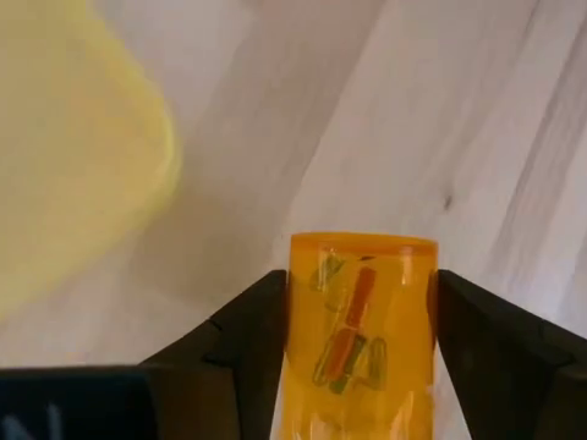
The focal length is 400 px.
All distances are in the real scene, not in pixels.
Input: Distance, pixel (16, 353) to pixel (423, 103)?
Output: 8 inches
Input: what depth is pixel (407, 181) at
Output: 7 inches
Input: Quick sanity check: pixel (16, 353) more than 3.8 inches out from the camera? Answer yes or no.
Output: yes
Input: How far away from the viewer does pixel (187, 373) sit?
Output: 2 inches
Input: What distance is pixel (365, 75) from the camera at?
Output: 7 inches
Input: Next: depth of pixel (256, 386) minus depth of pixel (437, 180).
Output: -4 inches
